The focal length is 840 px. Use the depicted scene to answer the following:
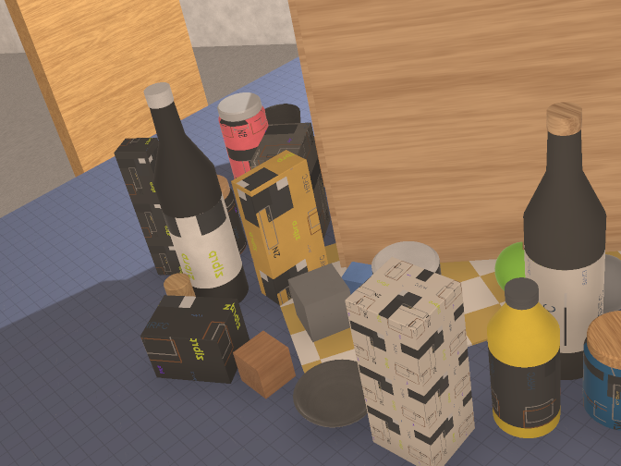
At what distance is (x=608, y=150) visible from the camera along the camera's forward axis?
0.95 m

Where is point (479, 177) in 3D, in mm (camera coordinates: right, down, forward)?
(198, -66, 989)

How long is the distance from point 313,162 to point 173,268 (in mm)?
242

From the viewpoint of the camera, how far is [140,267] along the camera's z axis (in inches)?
46.63

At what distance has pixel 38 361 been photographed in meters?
1.06

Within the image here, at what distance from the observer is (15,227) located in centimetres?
133.2

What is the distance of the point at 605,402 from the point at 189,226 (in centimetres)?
49.6

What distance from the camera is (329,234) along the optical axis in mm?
1169

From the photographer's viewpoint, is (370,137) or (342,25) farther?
(370,137)

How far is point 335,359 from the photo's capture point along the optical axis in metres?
0.97

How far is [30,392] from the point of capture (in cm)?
101.6

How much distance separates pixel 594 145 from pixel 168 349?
535 millimetres

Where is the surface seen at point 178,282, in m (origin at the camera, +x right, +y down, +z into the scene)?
(-0.162, 0.061, 1.029)

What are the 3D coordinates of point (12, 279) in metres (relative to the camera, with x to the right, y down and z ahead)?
(-0.434, 0.068, 1.216)

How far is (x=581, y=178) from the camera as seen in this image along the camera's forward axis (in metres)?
0.77

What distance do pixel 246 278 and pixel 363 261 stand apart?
15.5 cm

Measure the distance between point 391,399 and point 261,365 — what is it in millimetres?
181

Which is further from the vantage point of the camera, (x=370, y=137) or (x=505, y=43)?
(x=370, y=137)

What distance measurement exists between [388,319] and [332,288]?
0.26 metres

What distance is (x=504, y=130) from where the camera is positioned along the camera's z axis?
0.95 meters
